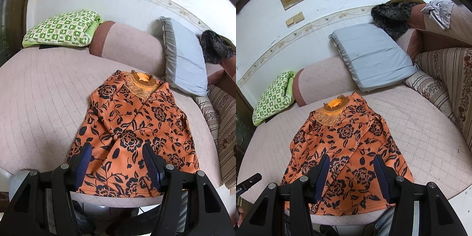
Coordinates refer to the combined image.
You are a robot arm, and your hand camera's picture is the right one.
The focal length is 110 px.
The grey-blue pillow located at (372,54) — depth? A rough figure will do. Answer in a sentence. The depth of the grey-blue pillow located at (372,54) is 548 millimetres.
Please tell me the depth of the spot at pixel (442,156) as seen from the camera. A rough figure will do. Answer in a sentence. The spot at pixel (442,156) has a depth from the camera of 258 millimetres.
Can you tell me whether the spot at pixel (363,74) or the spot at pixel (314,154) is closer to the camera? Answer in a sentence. In the comparison between the spot at pixel (363,74) and the spot at pixel (314,154), the closer to the camera is the spot at pixel (314,154).
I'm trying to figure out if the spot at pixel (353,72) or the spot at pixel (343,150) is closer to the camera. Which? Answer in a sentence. Between the spot at pixel (353,72) and the spot at pixel (343,150), the one closer to the camera is the spot at pixel (343,150).
